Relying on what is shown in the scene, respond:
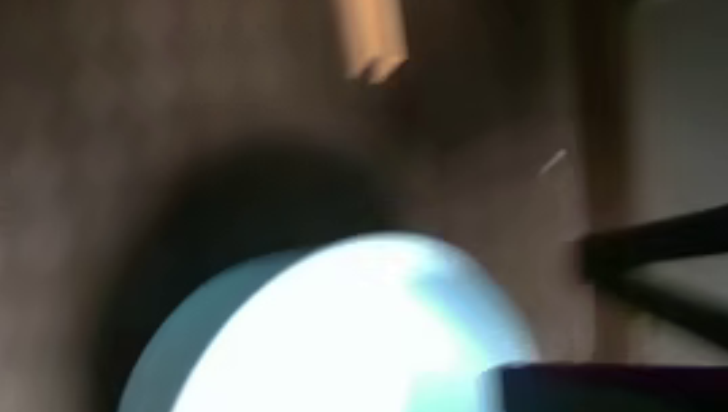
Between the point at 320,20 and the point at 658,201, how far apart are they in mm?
165

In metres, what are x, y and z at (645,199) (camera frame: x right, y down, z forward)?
(0.104, -0.003, 0.361)

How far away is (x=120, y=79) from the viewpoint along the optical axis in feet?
0.717

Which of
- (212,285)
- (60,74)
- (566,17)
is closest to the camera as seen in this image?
(60,74)

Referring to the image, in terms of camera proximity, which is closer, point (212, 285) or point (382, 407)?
point (212, 285)

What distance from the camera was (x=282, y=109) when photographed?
252 mm

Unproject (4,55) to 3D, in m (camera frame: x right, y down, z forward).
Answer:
(-0.086, -0.036, 0.198)

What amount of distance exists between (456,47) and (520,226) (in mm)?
68

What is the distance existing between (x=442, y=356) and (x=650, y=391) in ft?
0.272

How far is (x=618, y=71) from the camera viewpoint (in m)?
0.346

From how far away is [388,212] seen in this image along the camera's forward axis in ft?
0.920

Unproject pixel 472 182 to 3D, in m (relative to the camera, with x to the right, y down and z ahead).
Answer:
(0.034, -0.008, 0.303)

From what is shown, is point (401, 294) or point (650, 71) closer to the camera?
point (401, 294)

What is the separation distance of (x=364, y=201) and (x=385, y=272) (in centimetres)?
3.7

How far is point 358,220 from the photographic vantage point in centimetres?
27.3

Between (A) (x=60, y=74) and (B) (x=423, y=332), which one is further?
(B) (x=423, y=332)

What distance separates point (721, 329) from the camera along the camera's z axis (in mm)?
244

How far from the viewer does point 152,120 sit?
0.739 feet

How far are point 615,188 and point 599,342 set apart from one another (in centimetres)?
5.7

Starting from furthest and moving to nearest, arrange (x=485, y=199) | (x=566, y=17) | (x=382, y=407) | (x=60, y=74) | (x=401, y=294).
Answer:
1. (x=566, y=17)
2. (x=485, y=199)
3. (x=382, y=407)
4. (x=401, y=294)
5. (x=60, y=74)

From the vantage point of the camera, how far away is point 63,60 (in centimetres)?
20.8

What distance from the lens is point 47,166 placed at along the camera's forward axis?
0.207 meters

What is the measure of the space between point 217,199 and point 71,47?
0.191 feet
